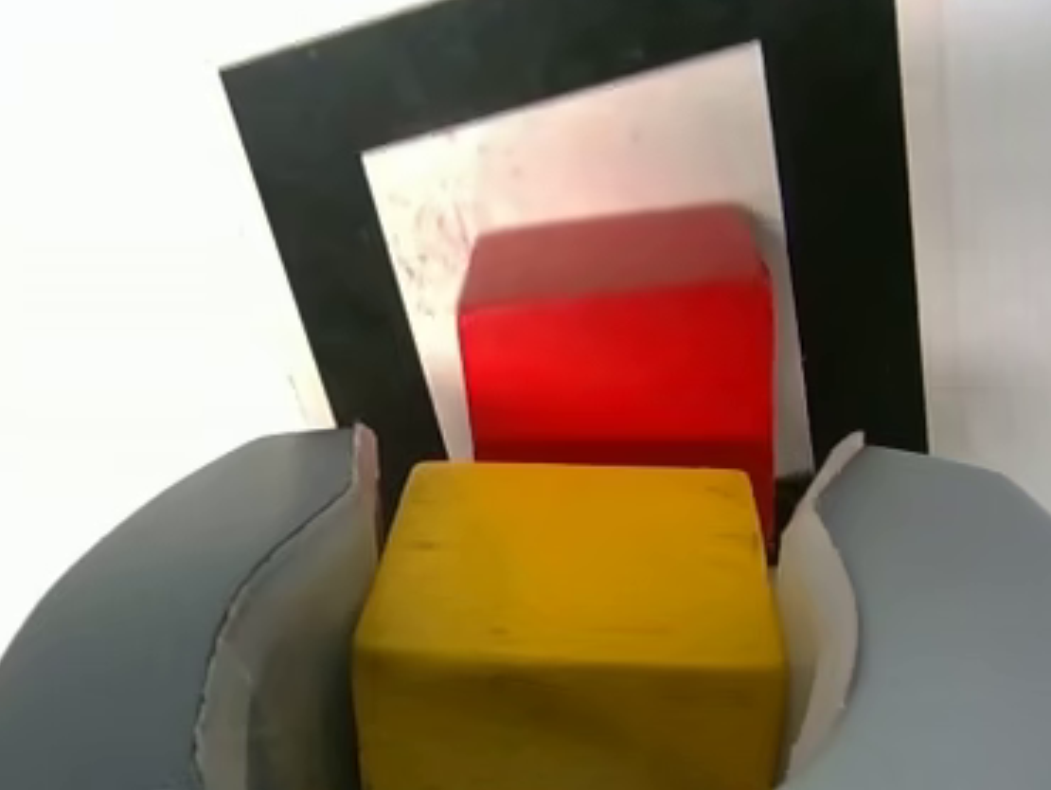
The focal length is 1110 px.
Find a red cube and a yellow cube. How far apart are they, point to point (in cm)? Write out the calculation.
Red cube: pixel (614, 365), depth ≈ 14.3 cm
Yellow cube: pixel (569, 666), depth ≈ 10.4 cm
Gap in the image plane ≈ 3.7 cm
Depth gap = 14.3 − 10.4 = 3.9 cm
Total distance = √(gap in the image plane² + depth gap²) = √(3.7² + 3.9²) = 5.4 cm
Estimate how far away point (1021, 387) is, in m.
0.177
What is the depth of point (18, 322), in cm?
19.9
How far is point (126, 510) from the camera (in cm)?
21.5
